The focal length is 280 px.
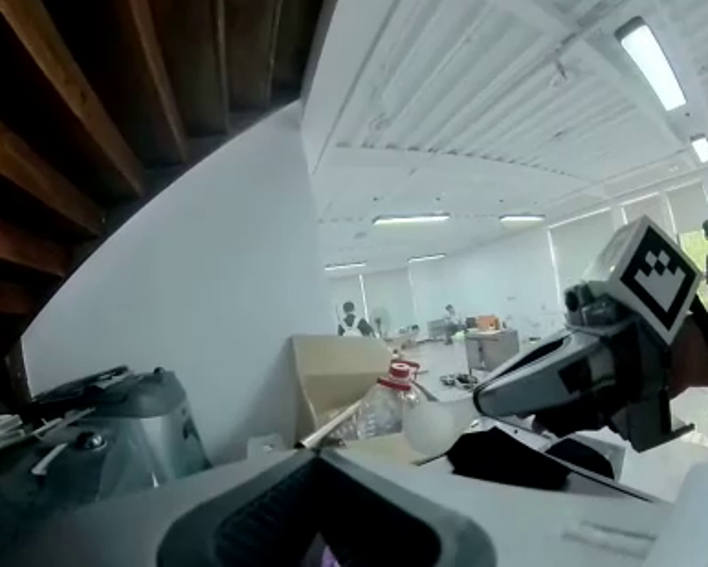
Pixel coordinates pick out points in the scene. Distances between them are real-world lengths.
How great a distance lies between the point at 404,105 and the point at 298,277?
4.967 ft

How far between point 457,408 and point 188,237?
1.40 m

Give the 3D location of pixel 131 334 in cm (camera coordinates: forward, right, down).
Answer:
(105.6, -106.0, 22.9)

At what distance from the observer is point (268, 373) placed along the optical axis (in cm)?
132.1

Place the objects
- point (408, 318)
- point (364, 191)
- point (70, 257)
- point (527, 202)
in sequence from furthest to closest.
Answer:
point (408, 318), point (527, 202), point (364, 191), point (70, 257)

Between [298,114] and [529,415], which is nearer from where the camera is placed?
[529,415]

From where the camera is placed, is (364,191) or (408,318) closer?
(364,191)

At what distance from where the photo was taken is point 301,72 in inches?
52.85

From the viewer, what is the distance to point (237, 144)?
1369mm

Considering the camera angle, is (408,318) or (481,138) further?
(408,318)

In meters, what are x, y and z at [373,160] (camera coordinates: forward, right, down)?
(2.384, 0.184, -1.080)

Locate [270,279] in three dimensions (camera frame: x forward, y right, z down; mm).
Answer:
(1391, -429, -23)

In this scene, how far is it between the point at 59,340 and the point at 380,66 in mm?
2321

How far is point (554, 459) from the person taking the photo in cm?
43.8

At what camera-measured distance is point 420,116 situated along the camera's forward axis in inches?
80.99

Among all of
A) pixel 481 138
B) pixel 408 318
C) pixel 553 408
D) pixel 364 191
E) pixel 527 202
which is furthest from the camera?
pixel 408 318

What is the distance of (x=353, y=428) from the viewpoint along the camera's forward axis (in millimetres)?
858

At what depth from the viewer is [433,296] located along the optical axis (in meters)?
6.21

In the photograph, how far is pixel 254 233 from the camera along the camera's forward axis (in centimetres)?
137.5

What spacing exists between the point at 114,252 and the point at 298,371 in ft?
3.56

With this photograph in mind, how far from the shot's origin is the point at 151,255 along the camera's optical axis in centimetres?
113.6

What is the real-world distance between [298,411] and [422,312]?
538.4cm

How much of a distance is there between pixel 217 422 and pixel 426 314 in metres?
5.51
